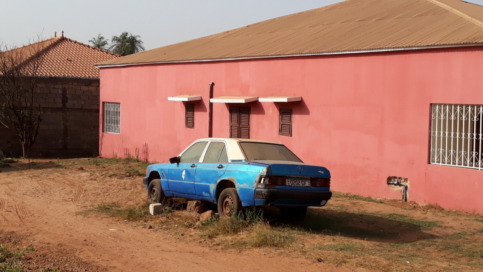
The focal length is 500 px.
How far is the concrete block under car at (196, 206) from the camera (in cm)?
890.6
